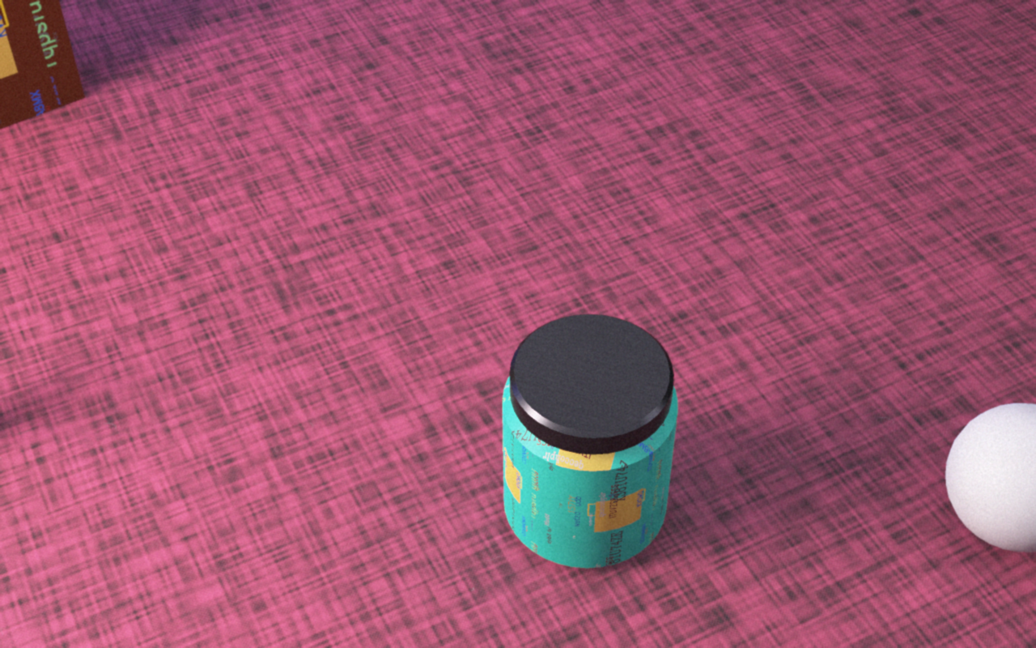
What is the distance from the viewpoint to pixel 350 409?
2.467ft

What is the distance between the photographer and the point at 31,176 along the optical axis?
872 millimetres

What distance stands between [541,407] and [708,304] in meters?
0.203

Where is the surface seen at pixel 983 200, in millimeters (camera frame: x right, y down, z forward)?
(264, -70, 856)

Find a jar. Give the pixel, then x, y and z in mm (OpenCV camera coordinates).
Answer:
(588, 440), at (29, 48, 618)

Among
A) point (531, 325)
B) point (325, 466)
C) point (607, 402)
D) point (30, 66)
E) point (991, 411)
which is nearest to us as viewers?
point (607, 402)

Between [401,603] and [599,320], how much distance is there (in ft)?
0.508

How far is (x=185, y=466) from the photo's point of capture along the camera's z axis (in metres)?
0.727

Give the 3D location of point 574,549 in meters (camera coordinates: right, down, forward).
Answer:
(0.025, 0.100, 0.671)

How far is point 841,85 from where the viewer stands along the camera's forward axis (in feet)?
3.045

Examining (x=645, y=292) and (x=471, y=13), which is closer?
(x=645, y=292)

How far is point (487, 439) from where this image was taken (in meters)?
0.739

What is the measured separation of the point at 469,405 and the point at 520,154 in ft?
0.634

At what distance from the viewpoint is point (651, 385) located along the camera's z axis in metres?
0.634

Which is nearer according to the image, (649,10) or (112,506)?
(112,506)

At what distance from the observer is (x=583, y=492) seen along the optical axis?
2.097 feet

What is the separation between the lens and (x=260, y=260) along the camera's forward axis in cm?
82.4

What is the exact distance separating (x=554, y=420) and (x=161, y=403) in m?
0.235
